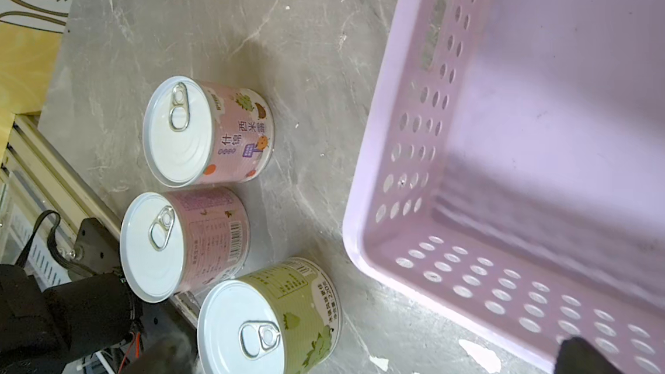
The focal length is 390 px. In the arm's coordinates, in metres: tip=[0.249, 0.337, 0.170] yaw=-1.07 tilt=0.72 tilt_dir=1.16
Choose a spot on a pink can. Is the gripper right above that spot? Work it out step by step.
Pink can: pixel (240, 139)
Spot straight below the gripper: (489, 248)
Error right in the picture: about -0.169 m
Error up in the picture: about 0.063 m
Picture right, in the arm's axes = (cos(yaw), sin(yaw)) = (cos(-1.07), sin(-1.07)) = (0.480, -0.877)
Picture up, in the arm's axes = (-sin(yaw), cos(yaw)) = (0.877, 0.480)
Move = error right * picture right + error up * picture up = -0.169 * (0.480, -0.877) + 0.063 * (0.877, 0.480) = (-0.026, 0.178) m
Target = tip + move = (0.249, 0.337) + (-0.026, 0.178) = (0.223, 0.515) m
Distance to move = sqrt((-0.026)^2 + 0.178^2) = 0.180 m
Lined up (within 0.02 m)? 0.180 >= 0.02, so no
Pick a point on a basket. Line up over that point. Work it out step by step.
Basket: pixel (399, 84)
Spot straight below the gripper: (489, 248)
Error right in the picture: about -0.025 m
Error up in the picture: about 0.080 m
Picture right, in the arm's axes = (cos(yaw), sin(yaw)) = (cos(-1.07), sin(-1.07)) = (0.480, -0.877)
Picture up, in the arm's axes = (-sin(yaw), cos(yaw)) = (0.877, 0.480)
Move = error right * picture right + error up * picture up = -0.025 * (0.480, -0.877) + 0.080 * (0.877, 0.480) = (0.058, 0.060) m
Target = tip + move = (0.249, 0.337) + (0.058, 0.060) = (0.307, 0.397) m
Distance to move = sqrt(0.058^2 + 0.060^2) = 0.083 m
Lined up before moving (within 0.02 m)? 0.083 >= 0.02, so no
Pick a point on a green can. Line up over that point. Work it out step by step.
Green can: pixel (295, 315)
Spot straight below the gripper: (489, 248)
Error right in the picture: about -0.111 m
Error up in the picture: about -0.043 m
Picture right, in the arm's axes = (cos(yaw), sin(yaw)) = (cos(-1.07), sin(-1.07)) = (0.480, -0.877)
Picture up, in the arm's axes = (-sin(yaw), cos(yaw)) = (0.877, 0.480)
Move = error right * picture right + error up * picture up = -0.111 * (0.480, -0.877) + (-0.043) * (0.877, 0.480) = (-0.091, 0.077) m
Target = tip + move = (0.249, 0.337) + (-0.091, 0.077) = (0.158, 0.414) m
Distance to move = sqrt((-0.091)^2 + 0.077^2) = 0.119 m
Lined up before moving (within 0.02 m)? 0.119 >= 0.02, so no
